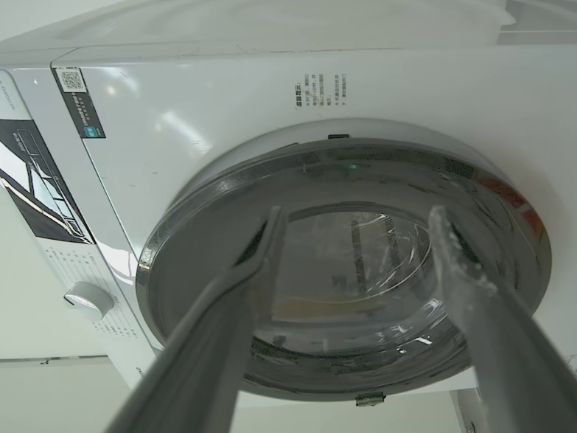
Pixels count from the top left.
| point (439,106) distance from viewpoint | 33.7 cm. |
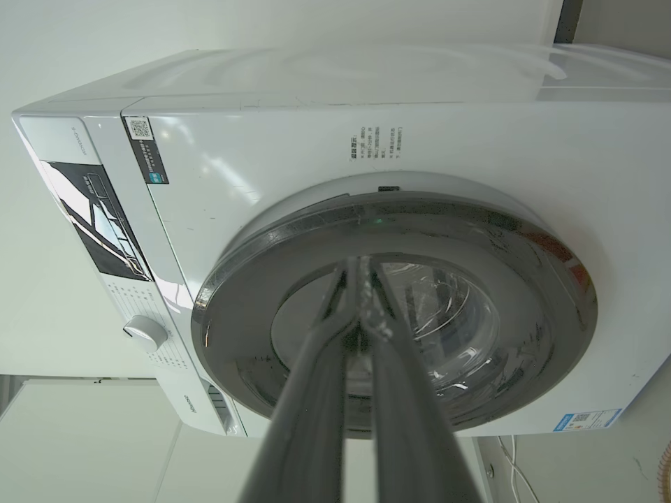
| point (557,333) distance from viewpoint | 40.5 cm. |
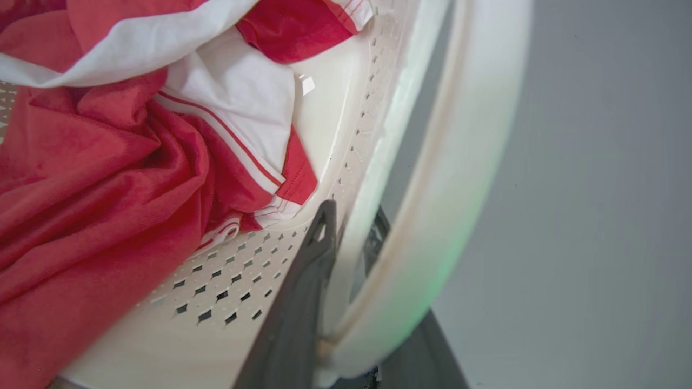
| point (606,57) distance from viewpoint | 35.4 cm. |
